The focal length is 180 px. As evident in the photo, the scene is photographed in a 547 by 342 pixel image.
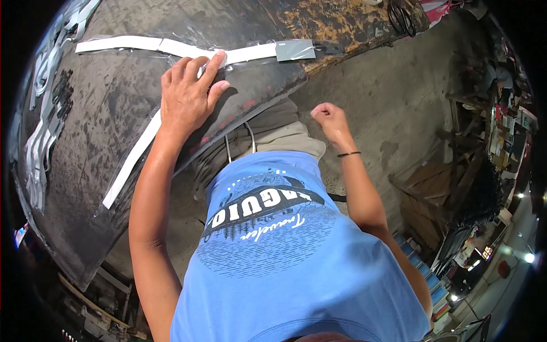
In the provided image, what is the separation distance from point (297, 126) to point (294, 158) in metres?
0.09

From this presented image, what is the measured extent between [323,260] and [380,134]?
4.891ft

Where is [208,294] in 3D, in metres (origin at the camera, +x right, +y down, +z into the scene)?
(-0.075, 0.134, 0.151)

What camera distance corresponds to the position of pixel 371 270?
6.15 inches

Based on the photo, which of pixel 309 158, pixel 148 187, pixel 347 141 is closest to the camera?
pixel 148 187

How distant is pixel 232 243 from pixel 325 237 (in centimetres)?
11.5

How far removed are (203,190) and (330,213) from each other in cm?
35.5

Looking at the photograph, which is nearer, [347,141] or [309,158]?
[347,141]

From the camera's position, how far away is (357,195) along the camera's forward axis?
0.36m

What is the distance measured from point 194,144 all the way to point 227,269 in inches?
8.98

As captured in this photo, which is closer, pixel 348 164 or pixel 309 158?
pixel 348 164

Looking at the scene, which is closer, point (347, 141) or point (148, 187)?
point (148, 187)

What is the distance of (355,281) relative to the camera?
147mm

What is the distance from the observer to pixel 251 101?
0.29 m

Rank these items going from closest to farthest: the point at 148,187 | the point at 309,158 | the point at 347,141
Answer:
the point at 148,187
the point at 347,141
the point at 309,158

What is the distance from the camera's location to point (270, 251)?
0.616 feet

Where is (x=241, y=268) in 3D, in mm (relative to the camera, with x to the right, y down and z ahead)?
(-38, 106, 174)

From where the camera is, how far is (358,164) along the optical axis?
368mm

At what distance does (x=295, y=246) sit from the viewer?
0.19 m

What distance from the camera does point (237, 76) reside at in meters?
0.27

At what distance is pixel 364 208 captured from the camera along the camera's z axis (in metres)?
0.35

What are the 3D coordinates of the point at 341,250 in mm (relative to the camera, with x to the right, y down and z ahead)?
(76, 88, 178)

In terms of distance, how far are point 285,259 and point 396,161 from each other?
1790mm
